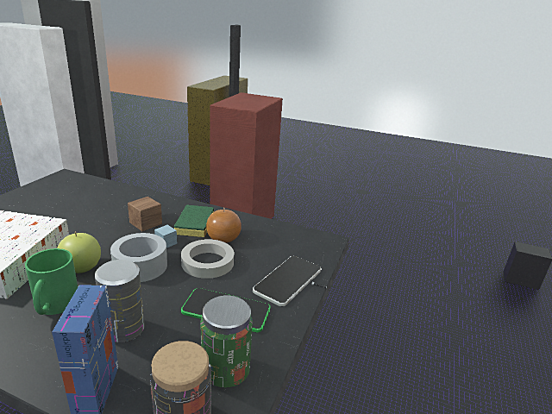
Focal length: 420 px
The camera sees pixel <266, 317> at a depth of 730 mm.
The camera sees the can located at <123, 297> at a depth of 620 mm.
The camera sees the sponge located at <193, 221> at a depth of 983 mm.
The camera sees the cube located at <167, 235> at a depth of 905 mm.
